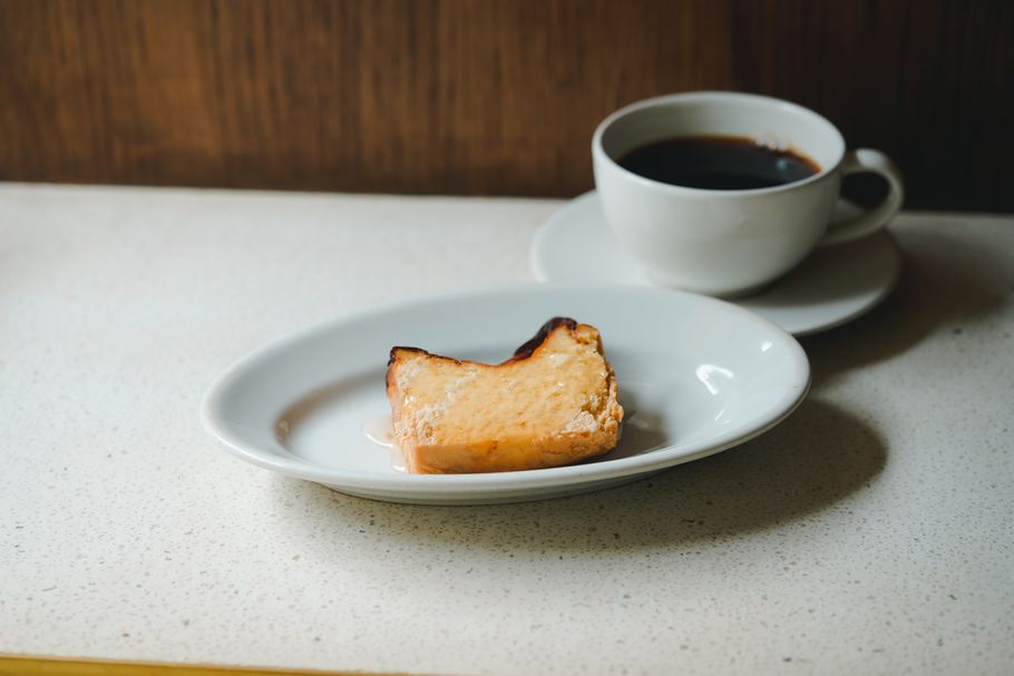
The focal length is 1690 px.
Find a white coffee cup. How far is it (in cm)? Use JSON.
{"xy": [730, 218], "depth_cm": 69.0}
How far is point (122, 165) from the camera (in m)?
0.858
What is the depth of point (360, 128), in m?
0.837
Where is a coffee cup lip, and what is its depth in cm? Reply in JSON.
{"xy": [717, 99], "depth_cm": 75.5}
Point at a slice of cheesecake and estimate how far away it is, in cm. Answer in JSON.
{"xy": [507, 404], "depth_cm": 61.9}
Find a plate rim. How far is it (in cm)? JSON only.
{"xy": [494, 478], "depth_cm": 58.7}
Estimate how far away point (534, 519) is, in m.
0.619
